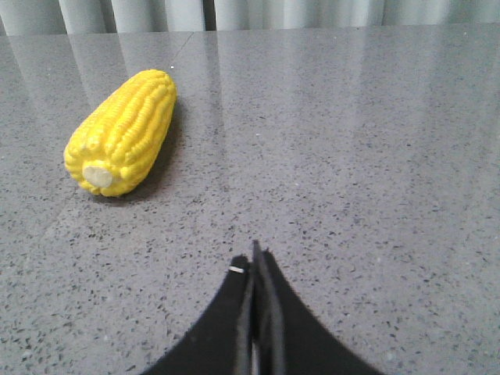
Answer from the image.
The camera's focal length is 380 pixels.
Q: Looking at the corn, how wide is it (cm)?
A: 5.6 cm
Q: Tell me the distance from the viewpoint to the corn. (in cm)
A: 23.8 cm
